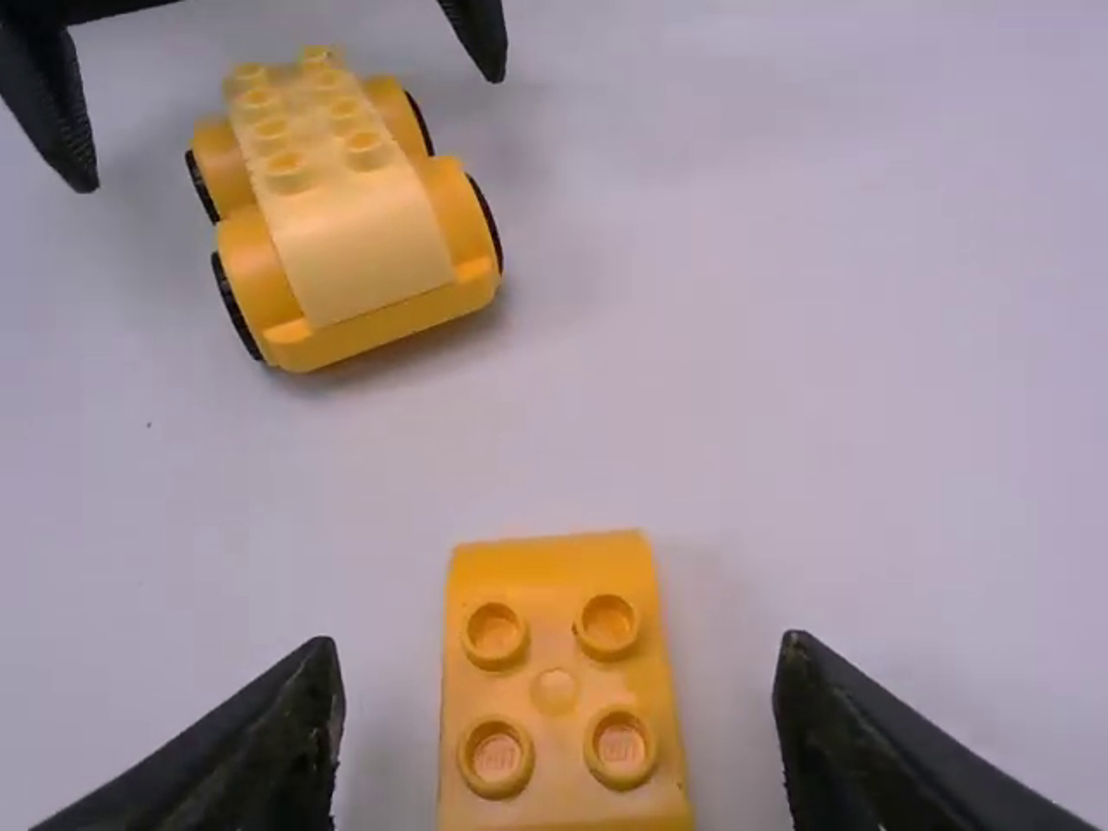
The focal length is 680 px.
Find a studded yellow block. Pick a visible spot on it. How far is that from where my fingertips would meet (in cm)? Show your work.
Where the fingertips would meet: at (561, 672), depth: about 9.5 cm
Studded yellow block: at (560, 740), depth: about 9.1 cm
Ahead = object depth - fingertip depth = 9.1 - 9.5 = -0.4 cm
Right of the fingertips: about 0.0 cm
Down from the fingertips: about 0.8 cm
Distance = sqrt(ahead^2 + right^2 + down^2) = sqrt((-0.4)^2 + 0.0^2 + 0.8^2) = 0.9 cm
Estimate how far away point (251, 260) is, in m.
0.14
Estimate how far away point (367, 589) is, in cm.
12.8
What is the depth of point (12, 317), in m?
0.18
